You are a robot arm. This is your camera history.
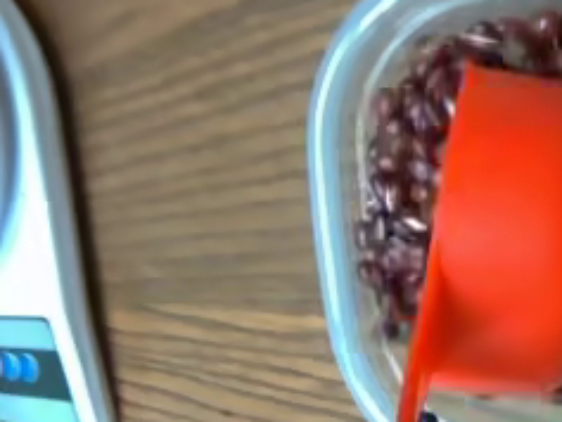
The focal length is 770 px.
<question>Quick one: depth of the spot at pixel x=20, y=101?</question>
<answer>Approximately 13.1 inches</answer>
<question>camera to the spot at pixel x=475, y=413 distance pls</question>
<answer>Approximately 9.3 inches</answer>
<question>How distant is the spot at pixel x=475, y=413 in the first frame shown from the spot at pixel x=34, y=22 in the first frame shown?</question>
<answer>Approximately 9.9 inches</answer>
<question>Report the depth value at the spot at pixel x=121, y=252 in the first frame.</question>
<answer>Approximately 13.4 inches</answer>
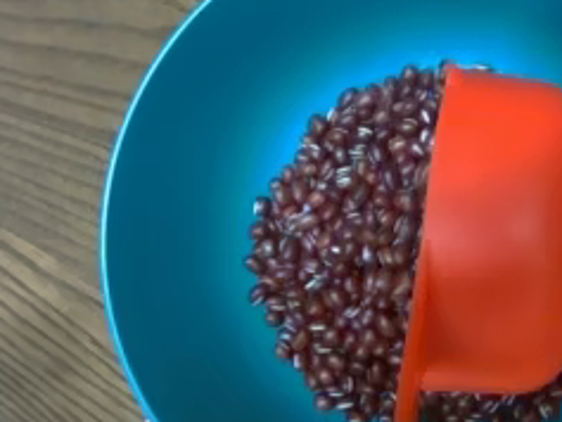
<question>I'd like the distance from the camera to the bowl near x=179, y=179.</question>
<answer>Approximately 9.7 inches</answer>
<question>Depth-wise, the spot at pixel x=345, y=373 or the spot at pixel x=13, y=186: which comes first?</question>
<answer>The spot at pixel x=345, y=373</answer>
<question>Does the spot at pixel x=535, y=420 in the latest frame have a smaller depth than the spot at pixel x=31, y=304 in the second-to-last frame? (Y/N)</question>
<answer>Y</answer>
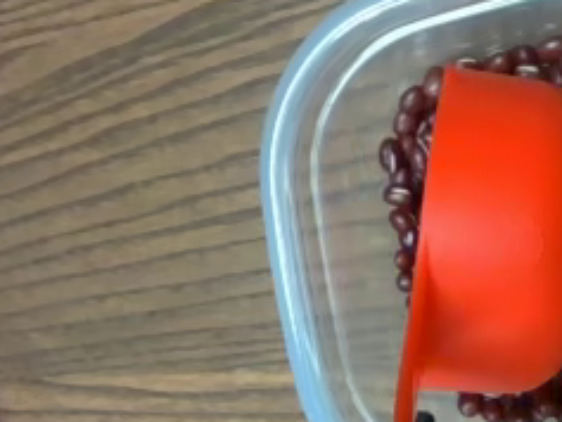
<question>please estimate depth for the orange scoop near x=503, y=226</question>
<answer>Approximately 5.0 inches</answer>
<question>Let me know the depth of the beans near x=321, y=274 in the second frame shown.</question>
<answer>Approximately 10.0 inches</answer>
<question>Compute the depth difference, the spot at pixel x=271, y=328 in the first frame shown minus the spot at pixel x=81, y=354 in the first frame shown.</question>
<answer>Approximately -2.0 inches</answer>
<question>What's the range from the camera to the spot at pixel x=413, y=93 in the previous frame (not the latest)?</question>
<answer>Approximately 10.0 inches</answer>
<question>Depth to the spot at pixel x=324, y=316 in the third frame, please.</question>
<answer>Approximately 6.4 inches</answer>
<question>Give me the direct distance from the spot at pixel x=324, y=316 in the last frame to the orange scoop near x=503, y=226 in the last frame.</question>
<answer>Approximately 2.0 inches</answer>
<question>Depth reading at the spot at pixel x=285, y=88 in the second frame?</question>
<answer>Approximately 10.2 inches</answer>
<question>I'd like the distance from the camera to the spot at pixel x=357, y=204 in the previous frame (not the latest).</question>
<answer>Approximately 9.9 inches</answer>
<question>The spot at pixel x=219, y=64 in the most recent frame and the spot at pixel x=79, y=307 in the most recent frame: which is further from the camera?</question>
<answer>The spot at pixel x=79, y=307 in the most recent frame</answer>
